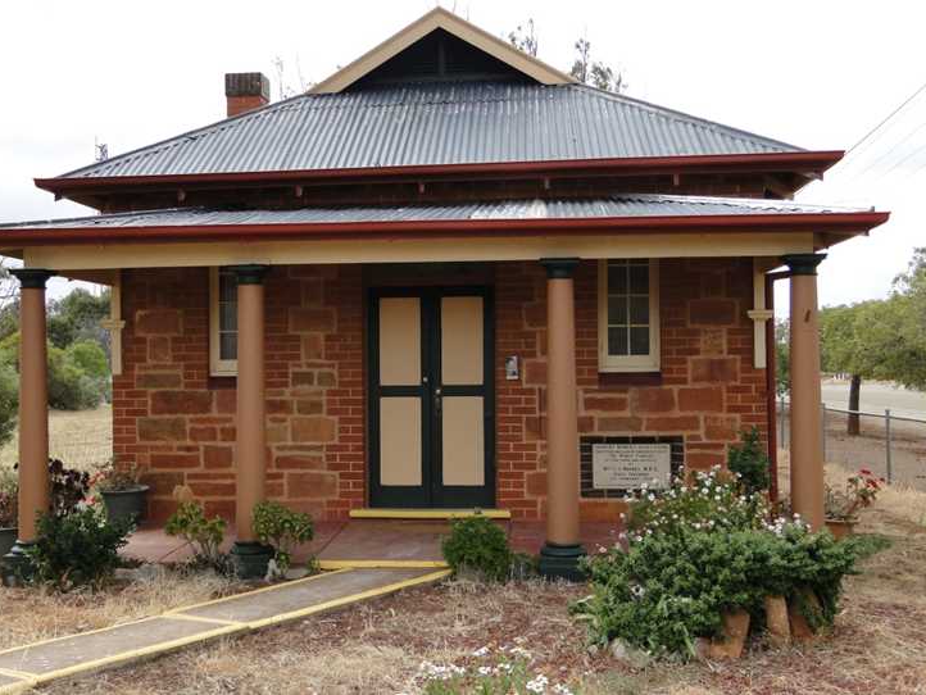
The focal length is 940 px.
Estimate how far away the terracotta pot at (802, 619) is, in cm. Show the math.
Endpoints: (801, 590), (805, 642)
Actual size ≈ 31.5 cm
Size in pixels = √((805 − 801)² + (642 − 590)²) = 52 px
Depth = focal length × actual size ÷ size in pixels = 940 × 31.5 ÷ 52 = 569.4 cm
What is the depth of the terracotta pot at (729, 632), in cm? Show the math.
Endpoints: (744, 611), (720, 660)
Actual size ≈ 32.3 cm
Size in pixels = √((744 − 720)² + (660 − 611)²) = 55 px
Depth = focal length × actual size ÷ size in pixels = 940 × 32.3 ÷ 55 = 552.0 cm
